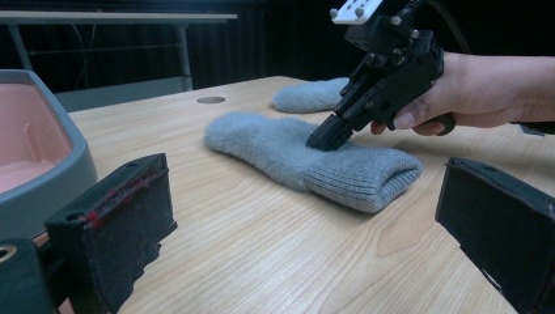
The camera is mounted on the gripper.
Which is more close to camera, the point at (415, 284) or the point at (306, 192)? Closer: the point at (415, 284)
Would you say the point at (202, 104) or the point at (240, 298) is farther from the camera? The point at (202, 104) is deeper.
Camera-to-point at (122, 230) range? The camera is 6.8 cm from the point at (122, 230).
Distance of the point at (350, 131) from camera < 10 cm? Reply YES or NO. NO
Along the viewing direction, how far away is the point at (268, 164)? 25.9 cm from the camera.
